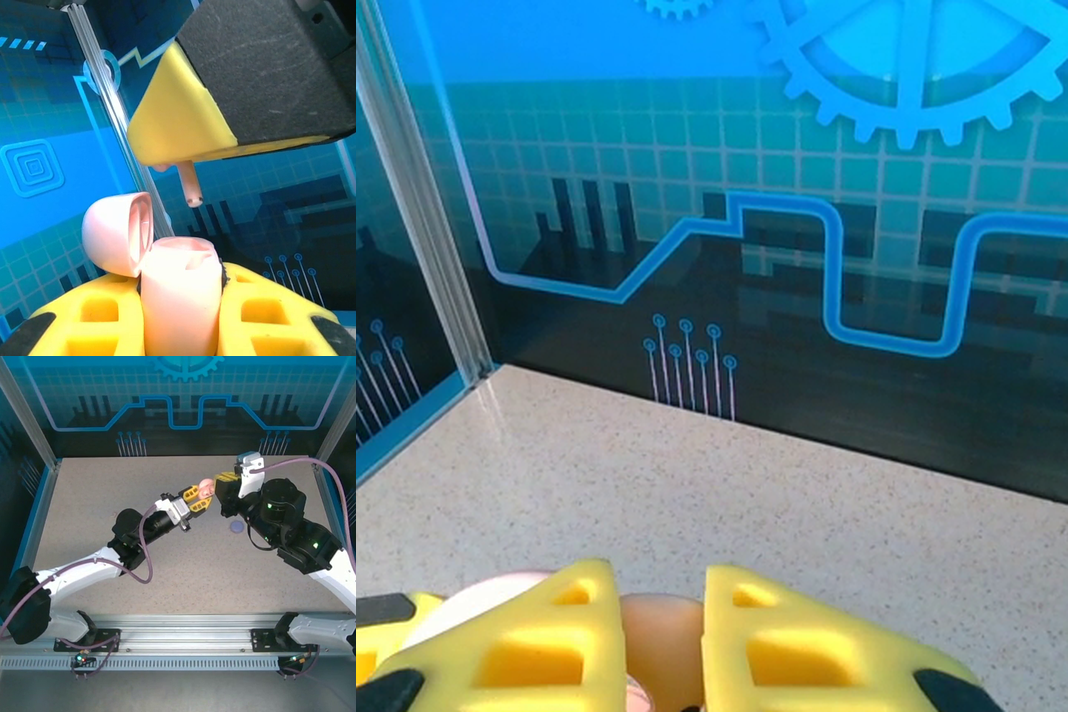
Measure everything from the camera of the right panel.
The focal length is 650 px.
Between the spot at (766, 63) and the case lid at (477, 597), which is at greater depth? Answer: spot at (766, 63)
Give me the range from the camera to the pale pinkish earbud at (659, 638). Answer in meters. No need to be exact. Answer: 0.09
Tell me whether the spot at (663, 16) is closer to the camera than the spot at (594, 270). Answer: yes
